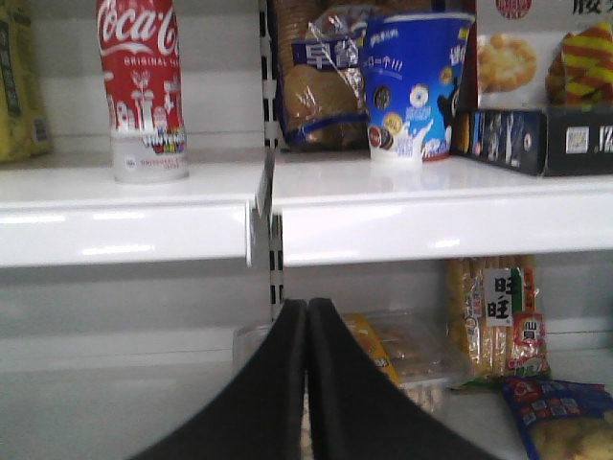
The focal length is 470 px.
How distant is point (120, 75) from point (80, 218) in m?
0.104

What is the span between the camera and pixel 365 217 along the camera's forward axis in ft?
0.798

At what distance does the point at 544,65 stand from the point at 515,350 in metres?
0.333

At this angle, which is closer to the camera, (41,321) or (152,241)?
(152,241)

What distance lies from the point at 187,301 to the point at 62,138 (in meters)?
0.261

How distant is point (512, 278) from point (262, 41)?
0.424m

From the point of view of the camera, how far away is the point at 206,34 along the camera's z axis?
574mm

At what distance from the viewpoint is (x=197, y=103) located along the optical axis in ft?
1.938

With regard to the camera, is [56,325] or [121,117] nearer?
[121,117]

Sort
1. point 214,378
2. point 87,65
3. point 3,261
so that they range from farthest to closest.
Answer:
point 214,378, point 87,65, point 3,261

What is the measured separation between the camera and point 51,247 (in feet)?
0.846

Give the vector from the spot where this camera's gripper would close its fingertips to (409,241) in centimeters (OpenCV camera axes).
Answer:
(5.3, -1.7, 12.5)

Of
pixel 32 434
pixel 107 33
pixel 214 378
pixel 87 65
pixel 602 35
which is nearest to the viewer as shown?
pixel 107 33

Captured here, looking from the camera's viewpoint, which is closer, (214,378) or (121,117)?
(121,117)

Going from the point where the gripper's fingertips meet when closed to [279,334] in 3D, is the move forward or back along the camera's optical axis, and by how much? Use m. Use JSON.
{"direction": "back", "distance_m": 0.025}

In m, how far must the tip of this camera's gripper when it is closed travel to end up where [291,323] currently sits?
0.022

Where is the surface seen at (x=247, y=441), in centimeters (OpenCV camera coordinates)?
(-0.8, 2.9, 6.1)

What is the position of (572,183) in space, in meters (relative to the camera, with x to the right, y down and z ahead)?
(0.147, -0.018, 0.264)

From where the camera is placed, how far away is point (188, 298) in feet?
2.109

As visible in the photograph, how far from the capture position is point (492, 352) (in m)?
0.579

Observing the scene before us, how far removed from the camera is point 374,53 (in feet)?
1.197

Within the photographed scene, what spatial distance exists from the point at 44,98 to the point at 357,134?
0.386 m

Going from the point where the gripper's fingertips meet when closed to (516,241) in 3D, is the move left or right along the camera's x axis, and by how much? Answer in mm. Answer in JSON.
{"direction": "right", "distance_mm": 109}

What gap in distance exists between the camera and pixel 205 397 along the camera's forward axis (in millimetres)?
583

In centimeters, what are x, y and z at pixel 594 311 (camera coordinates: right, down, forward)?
(40.4, 13.5, 67.2)

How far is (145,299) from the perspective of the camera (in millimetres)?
641

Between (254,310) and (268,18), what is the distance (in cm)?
37.3
